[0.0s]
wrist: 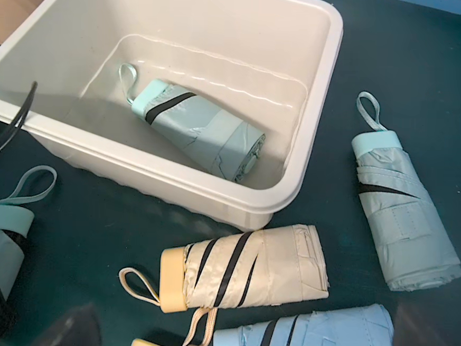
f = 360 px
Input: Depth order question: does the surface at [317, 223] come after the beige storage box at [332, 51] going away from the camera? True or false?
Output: True
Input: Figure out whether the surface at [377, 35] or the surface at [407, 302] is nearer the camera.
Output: The surface at [407, 302]
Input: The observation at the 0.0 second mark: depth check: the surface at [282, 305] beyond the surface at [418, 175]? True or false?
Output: False
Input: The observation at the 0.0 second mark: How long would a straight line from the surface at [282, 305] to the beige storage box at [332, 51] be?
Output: 24 cm
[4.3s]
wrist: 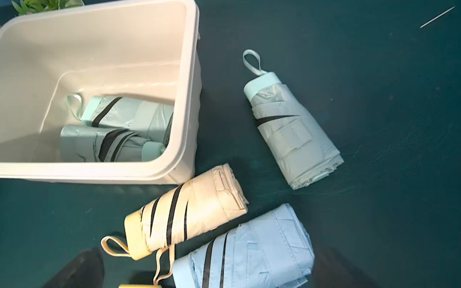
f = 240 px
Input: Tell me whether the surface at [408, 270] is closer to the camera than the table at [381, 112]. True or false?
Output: True
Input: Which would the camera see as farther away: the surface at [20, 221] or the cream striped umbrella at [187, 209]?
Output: The surface at [20, 221]
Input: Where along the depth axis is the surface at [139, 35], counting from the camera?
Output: 32 cm
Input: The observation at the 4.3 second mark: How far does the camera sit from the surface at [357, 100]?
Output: 39 cm
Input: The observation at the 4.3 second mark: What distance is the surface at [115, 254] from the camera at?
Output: 32 cm
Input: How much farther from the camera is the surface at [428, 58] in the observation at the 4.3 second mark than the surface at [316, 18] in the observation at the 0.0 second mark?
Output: 6 cm
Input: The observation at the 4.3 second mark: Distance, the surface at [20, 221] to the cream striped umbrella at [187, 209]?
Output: 28 cm
